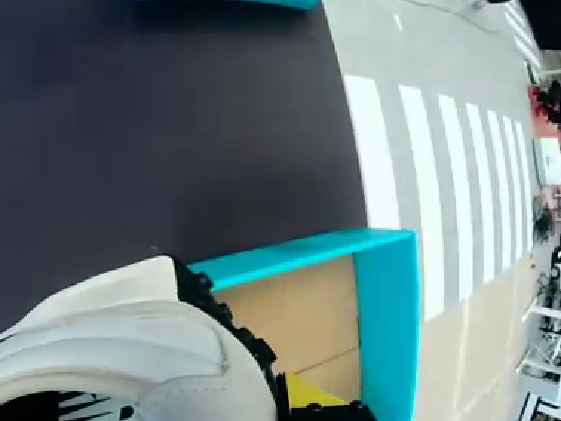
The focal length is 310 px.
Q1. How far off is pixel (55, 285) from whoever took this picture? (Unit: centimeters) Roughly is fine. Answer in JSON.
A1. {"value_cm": 31}

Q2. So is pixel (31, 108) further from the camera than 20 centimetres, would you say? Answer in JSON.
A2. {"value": true}

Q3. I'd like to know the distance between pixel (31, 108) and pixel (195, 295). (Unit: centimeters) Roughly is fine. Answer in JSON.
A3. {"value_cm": 38}

